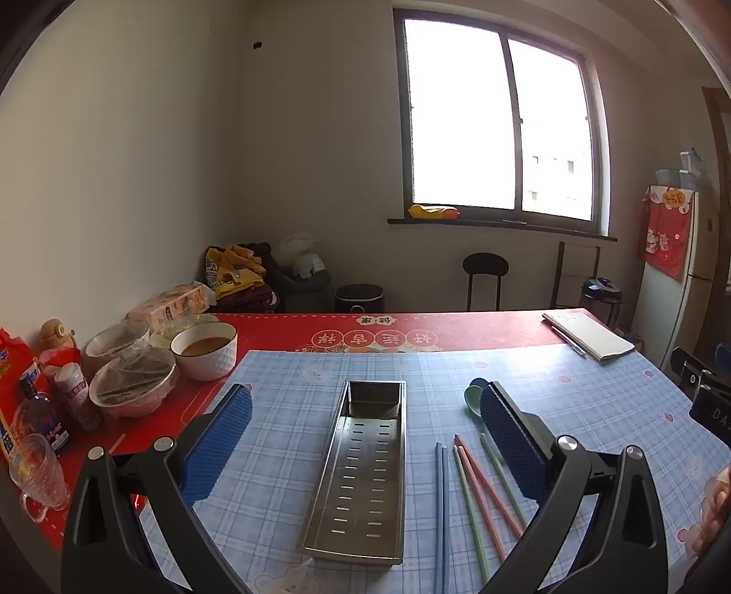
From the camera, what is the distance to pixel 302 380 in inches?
19.35

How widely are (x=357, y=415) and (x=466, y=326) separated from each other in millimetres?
394

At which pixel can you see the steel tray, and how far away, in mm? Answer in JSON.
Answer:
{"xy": [357, 480], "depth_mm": 294}

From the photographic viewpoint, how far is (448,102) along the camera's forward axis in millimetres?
1224

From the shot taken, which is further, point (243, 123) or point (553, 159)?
point (553, 159)

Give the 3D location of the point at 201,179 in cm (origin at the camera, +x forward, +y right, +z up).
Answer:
(93.4, -66.1, 51.1)

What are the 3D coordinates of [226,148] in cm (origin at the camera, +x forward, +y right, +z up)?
(108.4, -65.3, 74.6)

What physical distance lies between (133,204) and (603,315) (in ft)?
6.614

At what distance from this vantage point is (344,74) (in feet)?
3.569

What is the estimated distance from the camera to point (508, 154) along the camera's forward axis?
1.303m

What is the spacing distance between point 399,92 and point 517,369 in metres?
1.377

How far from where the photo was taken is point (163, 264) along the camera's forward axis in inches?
30.22

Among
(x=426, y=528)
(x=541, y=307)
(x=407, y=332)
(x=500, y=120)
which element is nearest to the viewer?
(x=426, y=528)

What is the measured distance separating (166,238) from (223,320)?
0.383 meters

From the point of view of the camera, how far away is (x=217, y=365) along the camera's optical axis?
18.29 inches

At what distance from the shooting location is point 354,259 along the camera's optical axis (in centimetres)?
141.9

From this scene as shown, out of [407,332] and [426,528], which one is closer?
[426,528]

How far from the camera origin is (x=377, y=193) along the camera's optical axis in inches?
51.62
